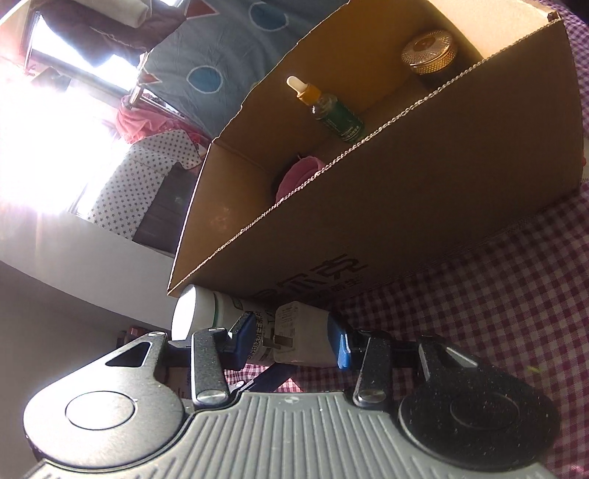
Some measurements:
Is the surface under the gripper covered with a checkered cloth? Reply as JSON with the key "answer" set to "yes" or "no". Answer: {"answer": "yes"}
Work out how far the green dropper bottle located at 336,118 is from the camera's viewpoint. (Unit: cm) A rough figure will do. Answer: 24
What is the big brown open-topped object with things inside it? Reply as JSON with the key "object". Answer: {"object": "cardboard box"}
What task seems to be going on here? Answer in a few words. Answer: Packing items into a box
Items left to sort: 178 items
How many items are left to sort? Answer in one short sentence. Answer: There are 178 items left to sort.
